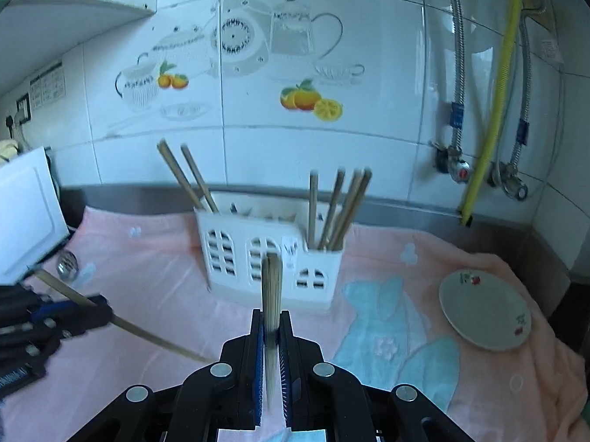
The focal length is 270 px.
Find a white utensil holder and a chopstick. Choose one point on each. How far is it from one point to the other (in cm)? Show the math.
White utensil holder: at (249, 227), depth ~ 32.0 cm
Chopstick: at (164, 150), depth ~ 27.8 cm
Offset in the image plane ~ 13.0 cm
Depth offset = 32.0 - 27.8 = 4.2 cm
Total distance = sqrt(offset in the image plane**2 + depth offset**2) = sqrt(13.0**2 + 4.2**2) = 13.7 cm
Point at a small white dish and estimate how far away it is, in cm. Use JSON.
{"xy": [485, 309], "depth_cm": 33.3}
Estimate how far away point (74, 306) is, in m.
0.145
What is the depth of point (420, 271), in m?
0.428
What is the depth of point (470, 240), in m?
0.402
